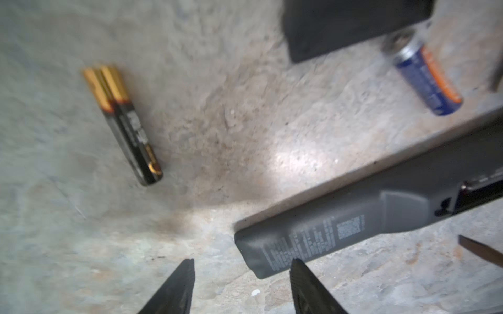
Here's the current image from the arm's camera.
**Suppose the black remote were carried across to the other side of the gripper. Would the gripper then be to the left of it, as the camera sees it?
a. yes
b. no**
b.

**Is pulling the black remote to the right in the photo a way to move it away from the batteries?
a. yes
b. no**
a.

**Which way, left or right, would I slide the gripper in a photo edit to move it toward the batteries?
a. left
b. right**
a.

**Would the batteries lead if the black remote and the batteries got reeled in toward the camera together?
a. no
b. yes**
b.

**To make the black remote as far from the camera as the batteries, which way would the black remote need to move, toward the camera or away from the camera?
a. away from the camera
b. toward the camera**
b.

